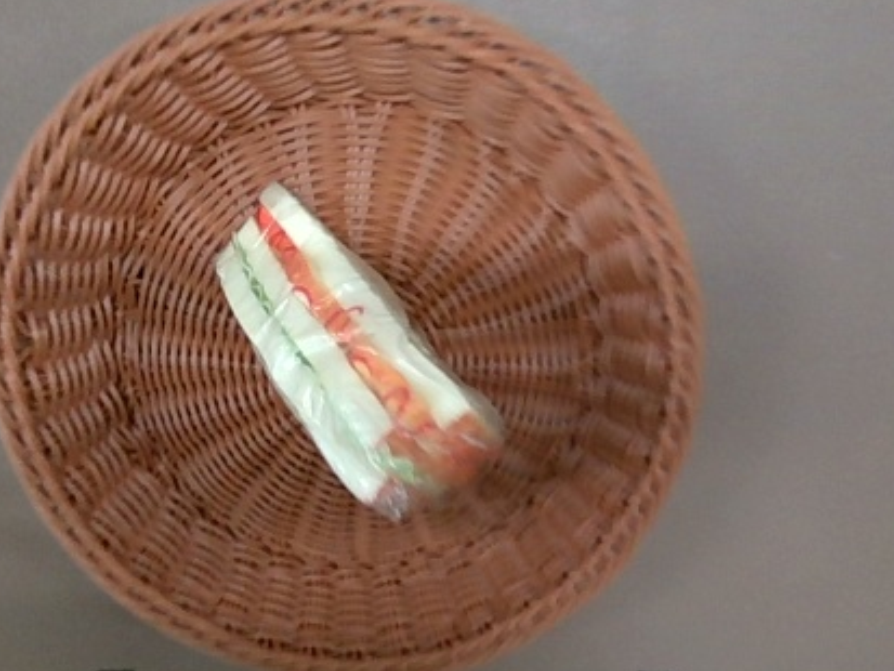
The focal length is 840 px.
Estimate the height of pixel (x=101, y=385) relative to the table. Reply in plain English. Its height is 0.019 metres.
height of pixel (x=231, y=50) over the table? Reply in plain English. Its height is 0.045 metres.
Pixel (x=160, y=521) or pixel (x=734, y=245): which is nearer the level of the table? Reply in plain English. Pixel (x=734, y=245) is lower.
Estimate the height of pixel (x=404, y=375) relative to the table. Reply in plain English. It's 0.114 metres up.
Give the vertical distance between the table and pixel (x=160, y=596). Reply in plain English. Its height is 0.055 metres.
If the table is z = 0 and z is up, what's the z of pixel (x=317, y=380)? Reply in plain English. Its height is 0.099 metres.
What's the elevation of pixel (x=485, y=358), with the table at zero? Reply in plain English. It's 0.015 metres up.
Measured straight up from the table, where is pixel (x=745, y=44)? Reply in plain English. Its height is 0.000 metres.
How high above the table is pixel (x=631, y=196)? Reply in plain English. Its height is 0.053 metres.
